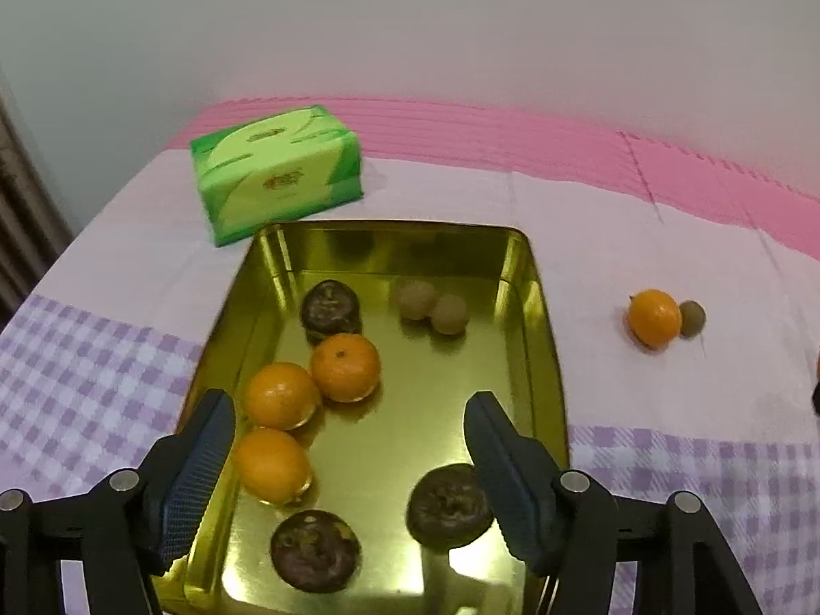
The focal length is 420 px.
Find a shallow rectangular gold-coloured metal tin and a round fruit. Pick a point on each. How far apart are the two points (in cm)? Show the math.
Shallow rectangular gold-coloured metal tin: at (412, 605), depth ≈ 15.4 cm
Round fruit: at (344, 361), depth ≈ 22.0 cm
Difference in the image plane ≈ 11.4 cm
Depth difference = 22.0 − 15.4 = 6.6 cm
Distance = √(difference in the image plane² + depth difference²) = √(11.4² + 6.6²) = 13.2 cm
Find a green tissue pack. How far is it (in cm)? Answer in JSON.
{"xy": [294, 163], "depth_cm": 31.4}
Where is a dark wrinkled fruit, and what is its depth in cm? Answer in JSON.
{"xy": [313, 549], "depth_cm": 15.6}
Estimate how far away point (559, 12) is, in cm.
35.2
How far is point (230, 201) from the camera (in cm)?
31.2
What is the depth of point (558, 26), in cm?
36.5
